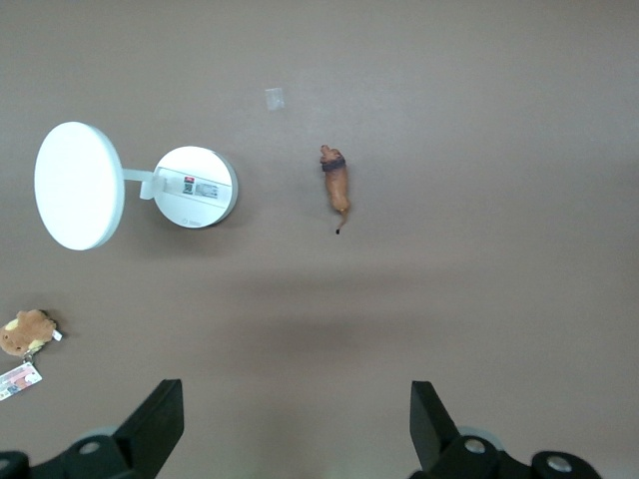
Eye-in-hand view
I need the actual distance from the spot at pixel 174,325 to the spot at pixel 519,266, not the on-screen one.
1. 55 cm
2. 97 cm
1
How far from the camera would you say the spot at pixel 464,310 is?
1. 60 cm
2. 33 cm
1
Would you say the spot at pixel 237,96 sits under 120 cm away from the camera?
1. Yes
2. No
1
Say whether the spot at pixel 519,266 is located less than 80 cm from the camera that shot this.
1. Yes
2. No
1
what is distance of the spot at pixel 174,325 to the camera
1. 62 cm
2. 103 cm
3. 172 cm
1
How far away from the viewer does the spot at pixel 525,55 sit?
1. 26 cm
2. 116 cm
3. 54 cm
4. 12 cm
3
